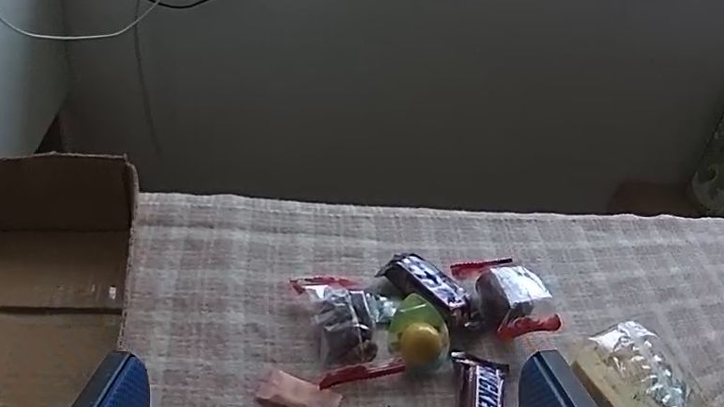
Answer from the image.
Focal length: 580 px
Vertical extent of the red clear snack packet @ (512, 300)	34 mm.
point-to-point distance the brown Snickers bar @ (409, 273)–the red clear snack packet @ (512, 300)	73 mm.
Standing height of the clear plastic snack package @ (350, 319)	29 mm.
